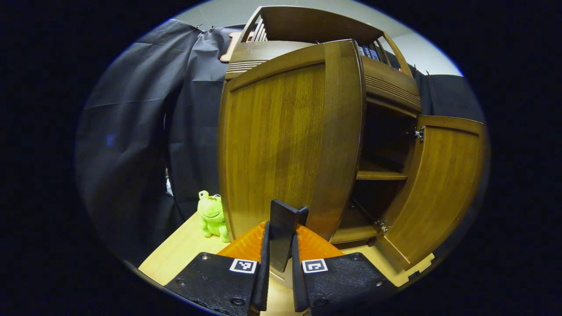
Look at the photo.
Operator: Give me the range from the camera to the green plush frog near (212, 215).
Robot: 0.410 m
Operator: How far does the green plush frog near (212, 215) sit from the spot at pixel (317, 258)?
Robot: 0.454 m
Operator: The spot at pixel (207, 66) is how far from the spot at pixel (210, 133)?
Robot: 0.447 m
